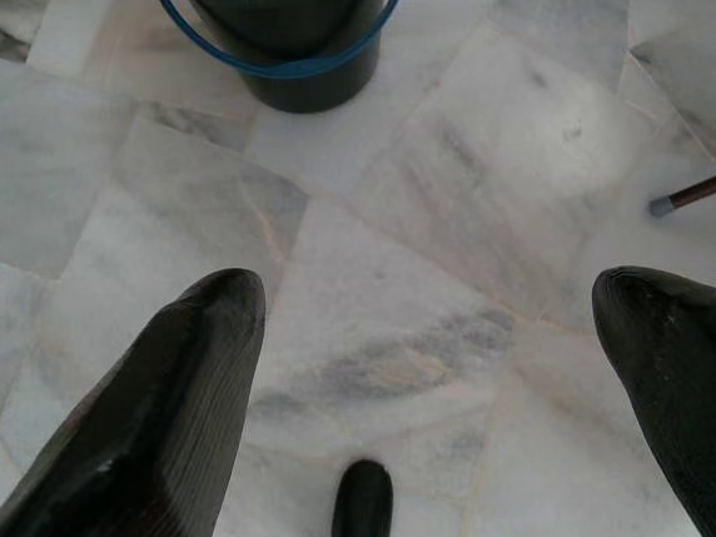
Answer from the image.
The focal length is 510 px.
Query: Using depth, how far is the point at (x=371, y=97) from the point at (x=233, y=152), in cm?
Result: 22.9cm
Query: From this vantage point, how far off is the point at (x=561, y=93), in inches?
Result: 30.0in
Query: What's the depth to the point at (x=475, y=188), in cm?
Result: 73.7cm
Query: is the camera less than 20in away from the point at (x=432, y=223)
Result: no
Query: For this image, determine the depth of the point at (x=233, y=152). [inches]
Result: 30.8in
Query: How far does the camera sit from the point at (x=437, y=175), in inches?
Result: 29.4in
